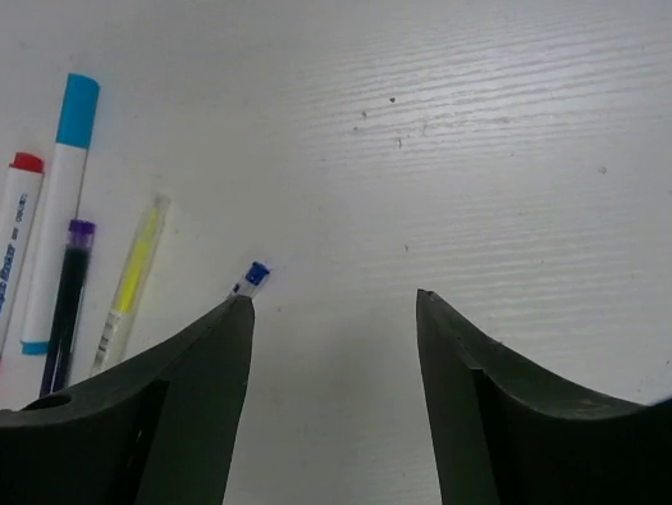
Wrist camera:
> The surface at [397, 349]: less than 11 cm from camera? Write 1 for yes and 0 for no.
0
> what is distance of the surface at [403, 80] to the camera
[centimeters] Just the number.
20.7
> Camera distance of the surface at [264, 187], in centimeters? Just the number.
21.4
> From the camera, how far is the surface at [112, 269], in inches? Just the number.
8.8
